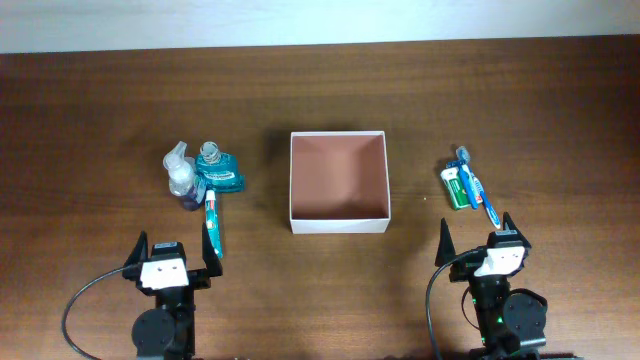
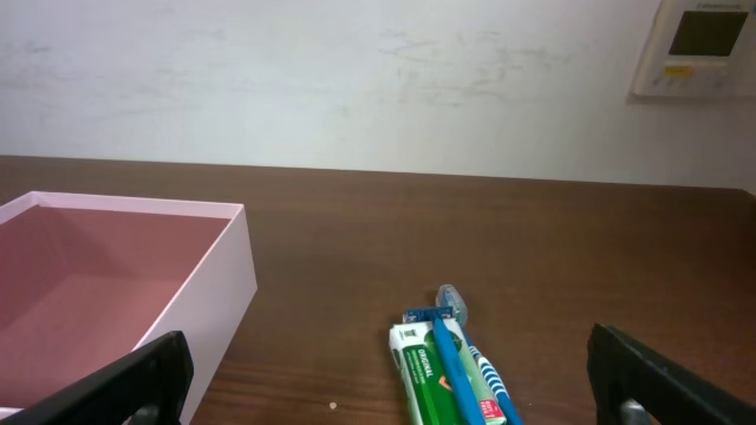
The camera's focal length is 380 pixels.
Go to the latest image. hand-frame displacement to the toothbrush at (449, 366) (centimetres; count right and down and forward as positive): 5, 13, 12
